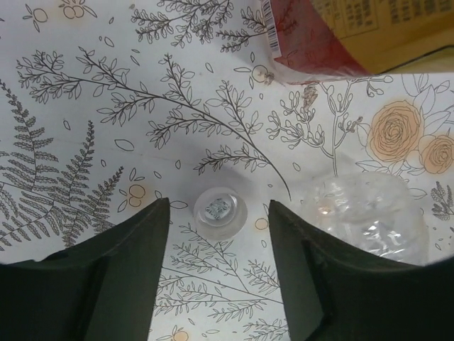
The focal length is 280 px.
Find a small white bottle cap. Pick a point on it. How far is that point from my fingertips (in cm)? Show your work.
Where the fingertips would meet: at (218, 206), depth ≈ 14.9 cm
Small white bottle cap: at (220, 209), depth ≈ 16.8 cm
Ahead = object depth - fingertip depth = 16.8 - 14.9 = 1.9 cm
Right of the fingertips ≈ 0.1 cm
Down from the fingertips ≈ 0.4 cm
Total distance = sqrt(ahead^2 + right^2 + down^2) = sqrt(1.9^2 + 0.1^2 + 0.4^2) = 1.9 cm
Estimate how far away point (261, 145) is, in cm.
16.1
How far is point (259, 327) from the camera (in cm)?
20.0
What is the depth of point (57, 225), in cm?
15.4
